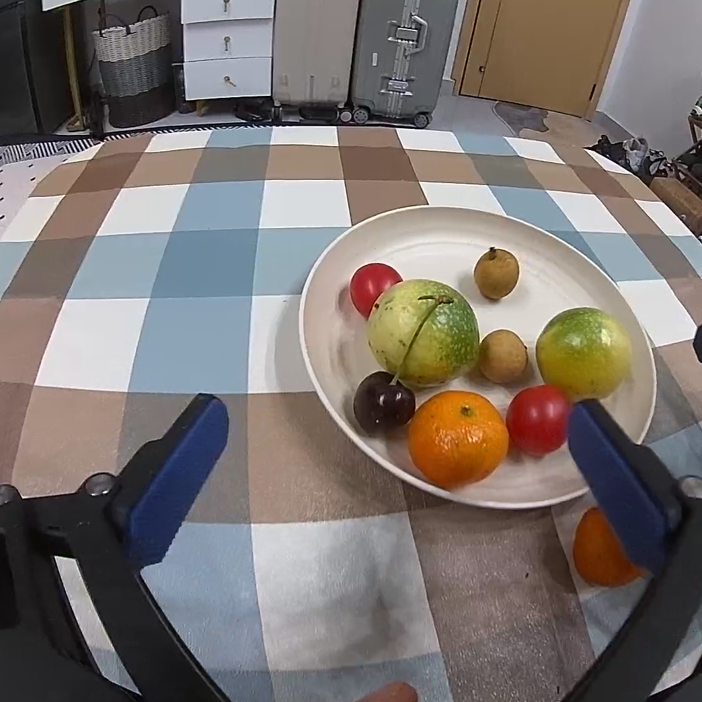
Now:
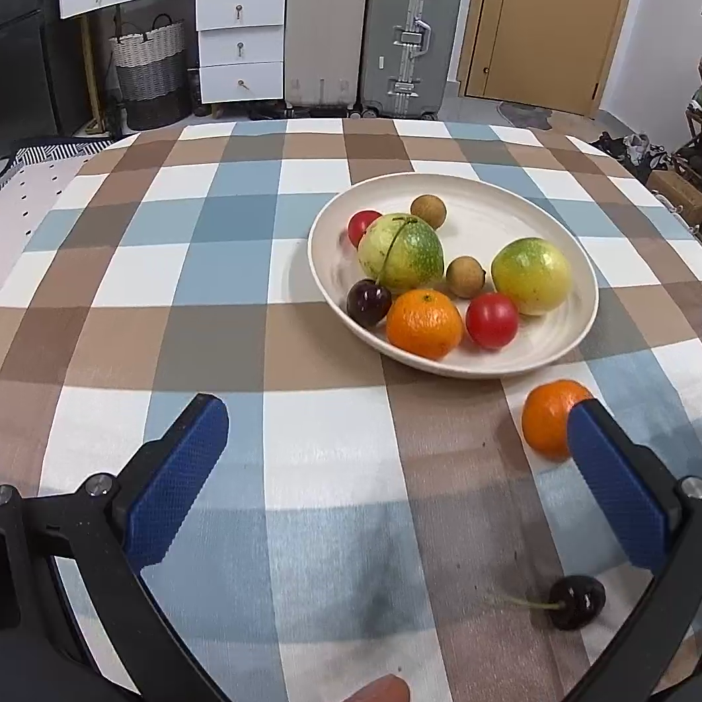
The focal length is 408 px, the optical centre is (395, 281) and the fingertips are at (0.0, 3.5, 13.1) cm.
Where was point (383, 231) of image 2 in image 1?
[404, 310]
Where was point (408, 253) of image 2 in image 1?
[438, 344]
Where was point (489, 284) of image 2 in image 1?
[532, 368]
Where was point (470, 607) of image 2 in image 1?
out of view
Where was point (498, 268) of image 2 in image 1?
[547, 351]
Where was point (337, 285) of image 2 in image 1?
[338, 370]
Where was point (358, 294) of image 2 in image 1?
[371, 398]
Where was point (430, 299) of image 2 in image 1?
[469, 413]
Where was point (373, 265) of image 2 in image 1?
[389, 356]
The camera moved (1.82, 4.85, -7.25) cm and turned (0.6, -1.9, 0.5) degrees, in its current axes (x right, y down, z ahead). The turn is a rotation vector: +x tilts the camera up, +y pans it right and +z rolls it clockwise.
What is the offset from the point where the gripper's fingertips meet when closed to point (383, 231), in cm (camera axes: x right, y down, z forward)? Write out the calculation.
Same point in image 1: (404, 310)
Lens distortion: small
Corrected for the turn = (404, 310) rotated by (-0.6, 1.9, -0.5) degrees = (418, 314)
Shift in y = 314 - 231 = 83 px
Pixels from centre = 314 - 281 = 33 px
Depth = (focal length * move down - pixels from centre * move ahead) / shift = (408 * 4.85 - 33 * (-7.25)) / 83 = (1978.8 - (-239.25)) / 83 = 2218.05 / 83 = 26.7 cm
Right of the camera = (x - centre x) * depth / focal length = (383 - 395) * 26.7 / 408 = -0.8 cm
Down from the camera = (y - centre y) * depth / focal length = (231 - 281) * 26.7 / 408 = -3.3 cm
From the fingertips = (right, down, depth) - fingertips = (-0.8, -3.3, 26.7) - (0.0, 3.5, 13.1) = (-0.8, -6.8, 13.6) cm
Between the fingers? no
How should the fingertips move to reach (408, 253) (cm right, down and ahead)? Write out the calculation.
Same point in image 1: (438, 344)
Lens distortion: small
Corrected for the turn = (438, 344) rotated by (-0.6, 1.9, -0.5) degrees = (452, 348)
Shift in y = 348 - 253 = 95 px
Pixels from centre = 348 - 281 = 67 px
Depth = (focal length * move down - pixels from centre * move ahead) / shift = (408 * 4.85 - 67 * (-7.25)) / 95 = (1978.8 - (-485.75)) / 95 = 2464.55 / 95 = 25.9 cm
Right of the camera = (x - centre x) * depth / focal length = (408 - 395) * 25.9 / 408 = 0.8 cm
Down from the camera = (y - centre y) * depth / focal length = (253 - 281) * 25.9 / 408 = -1.8 cm
From the fingertips = (right, down, depth) - fingertips = (0.8, -1.8, 25.9) - (0.0, 3.5, 13.1) = (0.8, -5.3, 12.8) cm
Between the fingers? no
